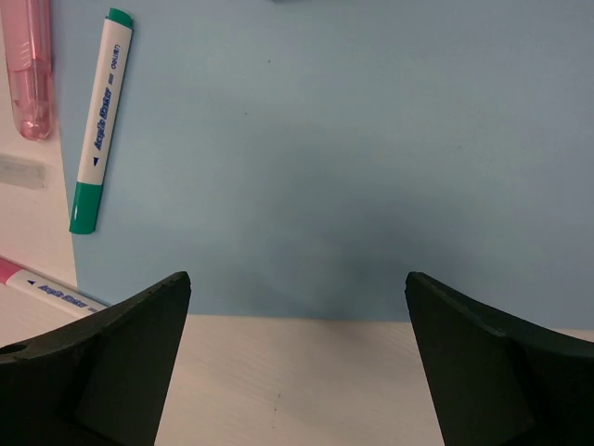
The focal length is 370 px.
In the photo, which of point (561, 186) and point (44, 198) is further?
point (44, 198)

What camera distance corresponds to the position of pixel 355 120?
17.6 cm

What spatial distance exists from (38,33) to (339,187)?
183 millimetres

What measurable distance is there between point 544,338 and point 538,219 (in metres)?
0.11

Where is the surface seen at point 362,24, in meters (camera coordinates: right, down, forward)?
(0.028, -0.094, 0.169)

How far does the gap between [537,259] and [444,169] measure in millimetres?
60

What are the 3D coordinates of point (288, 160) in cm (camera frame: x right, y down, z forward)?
(-0.7, -3.3, 18.5)

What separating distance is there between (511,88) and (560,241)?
7.2 centimetres

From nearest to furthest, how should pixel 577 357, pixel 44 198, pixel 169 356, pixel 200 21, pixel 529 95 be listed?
pixel 577 357 < pixel 169 356 < pixel 529 95 < pixel 200 21 < pixel 44 198

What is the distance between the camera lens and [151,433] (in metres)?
0.11

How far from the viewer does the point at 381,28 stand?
0.17 m

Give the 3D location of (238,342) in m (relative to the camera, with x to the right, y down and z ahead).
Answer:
(-0.035, 0.065, 0.204)

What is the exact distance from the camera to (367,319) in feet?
0.61

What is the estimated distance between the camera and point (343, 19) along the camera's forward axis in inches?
6.71

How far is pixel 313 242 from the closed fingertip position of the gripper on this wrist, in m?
0.04

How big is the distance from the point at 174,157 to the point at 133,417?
0.440 feet

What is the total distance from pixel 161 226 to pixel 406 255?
133mm

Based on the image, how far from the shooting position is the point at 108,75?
18.9cm

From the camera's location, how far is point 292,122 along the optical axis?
18.2 centimetres

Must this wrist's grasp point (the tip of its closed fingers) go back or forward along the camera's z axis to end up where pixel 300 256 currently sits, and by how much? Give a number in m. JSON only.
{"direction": "forward", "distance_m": 0.041}

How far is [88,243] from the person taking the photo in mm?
214

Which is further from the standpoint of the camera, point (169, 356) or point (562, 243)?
point (562, 243)

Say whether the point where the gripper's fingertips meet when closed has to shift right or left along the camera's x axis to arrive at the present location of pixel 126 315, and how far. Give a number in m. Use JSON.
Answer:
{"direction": "left", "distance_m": 0.045}

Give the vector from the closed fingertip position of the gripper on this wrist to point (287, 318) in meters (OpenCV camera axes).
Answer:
(-0.006, 0.026, 0.047)

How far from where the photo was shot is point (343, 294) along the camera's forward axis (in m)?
0.19

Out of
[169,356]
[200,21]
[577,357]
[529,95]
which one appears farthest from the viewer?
[200,21]

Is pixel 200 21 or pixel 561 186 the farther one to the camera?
pixel 200 21
